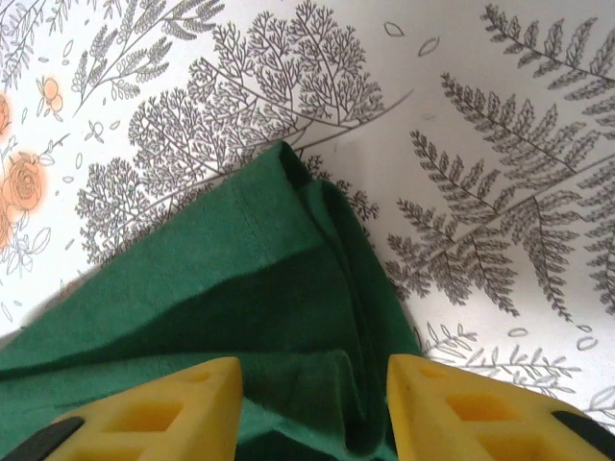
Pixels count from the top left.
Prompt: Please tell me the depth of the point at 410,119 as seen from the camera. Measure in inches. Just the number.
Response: 4.5

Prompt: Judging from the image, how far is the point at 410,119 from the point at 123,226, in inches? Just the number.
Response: 5.2

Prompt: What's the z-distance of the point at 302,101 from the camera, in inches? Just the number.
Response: 5.0

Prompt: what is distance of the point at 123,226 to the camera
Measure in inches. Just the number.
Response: 6.6

